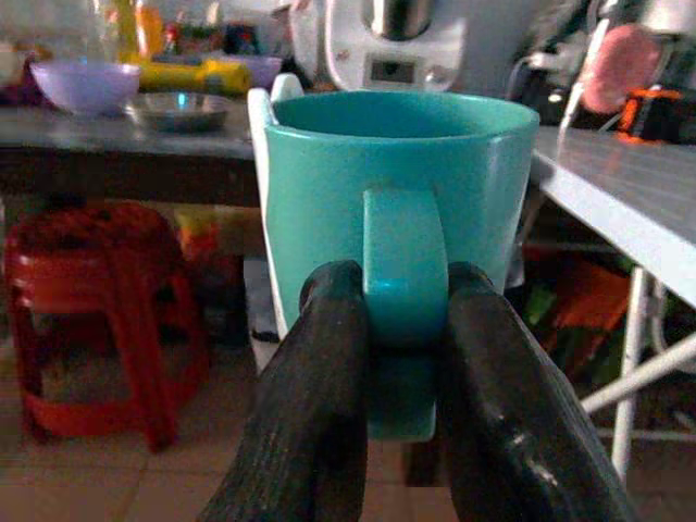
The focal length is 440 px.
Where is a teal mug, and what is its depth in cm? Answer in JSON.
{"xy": [402, 184], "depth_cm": 9.2}
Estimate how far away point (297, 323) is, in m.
0.073
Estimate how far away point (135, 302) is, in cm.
85.5
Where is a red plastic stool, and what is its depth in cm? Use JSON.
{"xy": [104, 258], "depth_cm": 82.4}
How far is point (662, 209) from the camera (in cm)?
45.5
